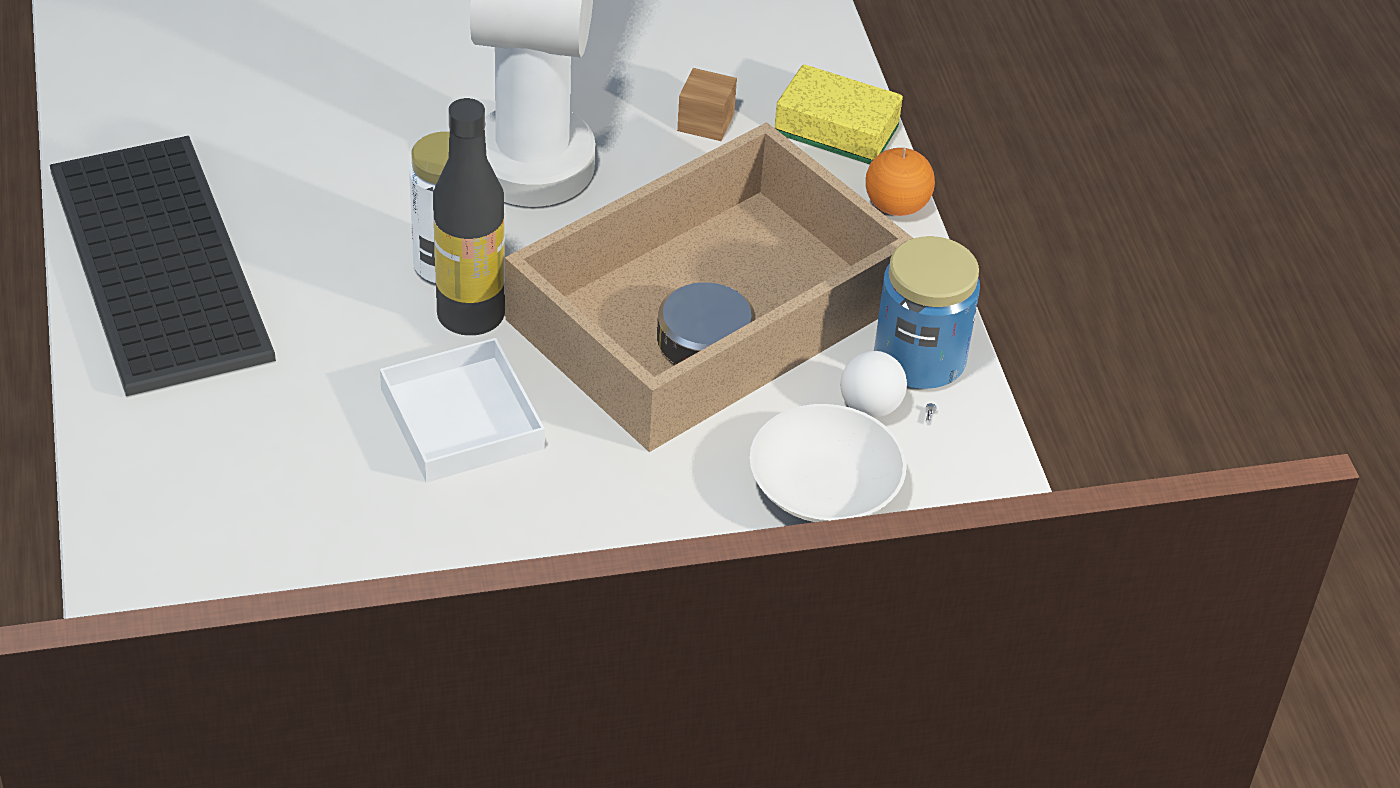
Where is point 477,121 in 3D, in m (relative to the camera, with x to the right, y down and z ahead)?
(-0.181, -0.222, 2.078)

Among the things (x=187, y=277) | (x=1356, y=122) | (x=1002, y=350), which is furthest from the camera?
(x=1356, y=122)

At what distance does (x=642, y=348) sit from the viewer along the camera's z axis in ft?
7.30

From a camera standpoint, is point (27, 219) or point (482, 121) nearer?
point (482, 121)

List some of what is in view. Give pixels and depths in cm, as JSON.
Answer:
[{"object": "sponge", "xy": [838, 114], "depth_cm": 240.3}, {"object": "can", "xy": [699, 318], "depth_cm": 220.5}]

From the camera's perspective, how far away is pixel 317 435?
2.14m

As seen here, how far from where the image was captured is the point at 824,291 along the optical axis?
85.93 inches

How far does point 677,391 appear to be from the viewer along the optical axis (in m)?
2.12

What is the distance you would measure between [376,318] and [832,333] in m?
0.40

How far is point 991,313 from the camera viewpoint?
3534 millimetres

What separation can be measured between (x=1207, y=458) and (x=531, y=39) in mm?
1457

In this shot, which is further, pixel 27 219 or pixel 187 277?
pixel 27 219

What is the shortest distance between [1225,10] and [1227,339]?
750mm

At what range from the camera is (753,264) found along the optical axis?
230.7 cm

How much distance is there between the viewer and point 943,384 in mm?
2206

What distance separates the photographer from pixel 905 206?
233.5cm

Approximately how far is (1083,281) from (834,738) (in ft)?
6.64

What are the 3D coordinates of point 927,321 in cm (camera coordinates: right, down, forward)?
(19.2, -6.1, 214.6)
